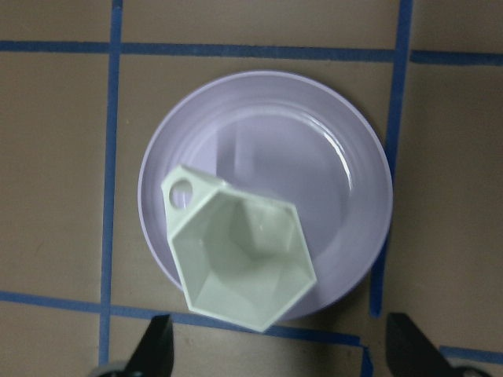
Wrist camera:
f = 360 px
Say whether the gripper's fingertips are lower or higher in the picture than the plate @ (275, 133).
lower
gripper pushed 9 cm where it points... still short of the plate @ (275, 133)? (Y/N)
Y
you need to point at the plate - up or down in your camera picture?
up
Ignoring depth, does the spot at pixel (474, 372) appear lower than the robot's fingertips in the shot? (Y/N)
Y
